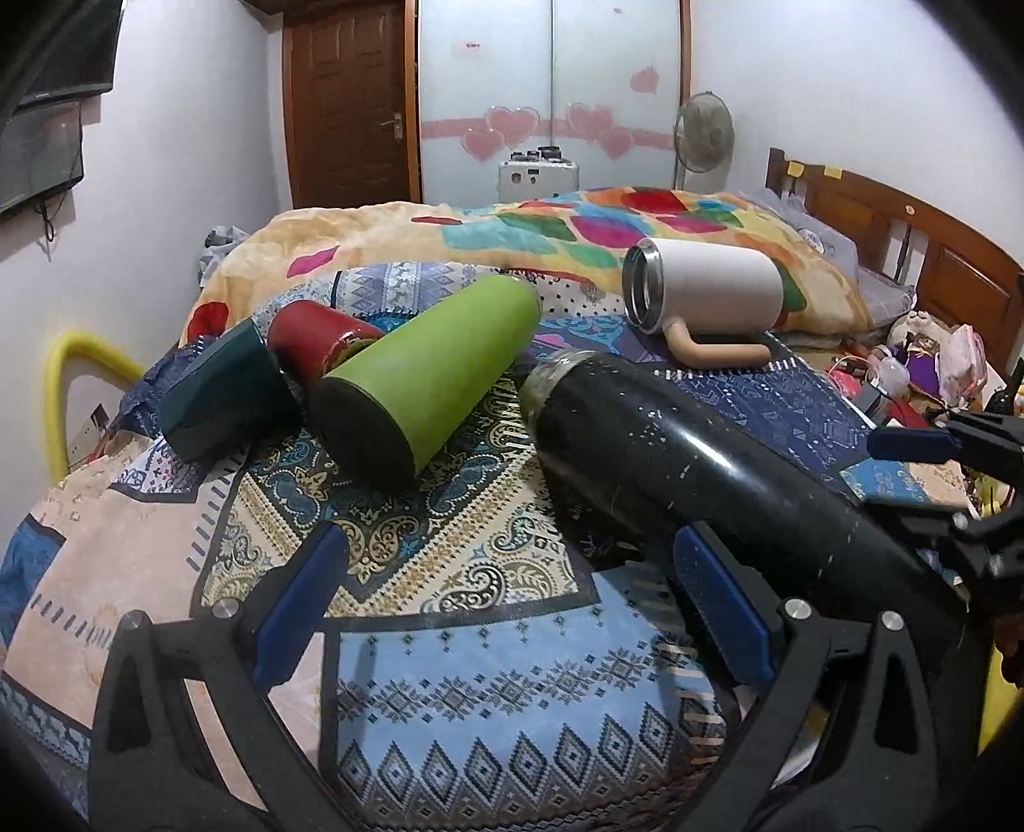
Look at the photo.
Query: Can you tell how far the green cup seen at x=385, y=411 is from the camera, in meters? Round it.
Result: 0.15 m
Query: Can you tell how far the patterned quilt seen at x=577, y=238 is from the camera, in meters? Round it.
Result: 0.68 m
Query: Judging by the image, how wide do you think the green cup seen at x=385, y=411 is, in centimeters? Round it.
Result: 6 cm
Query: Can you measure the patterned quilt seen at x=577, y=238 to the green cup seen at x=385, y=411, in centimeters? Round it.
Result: 64 cm
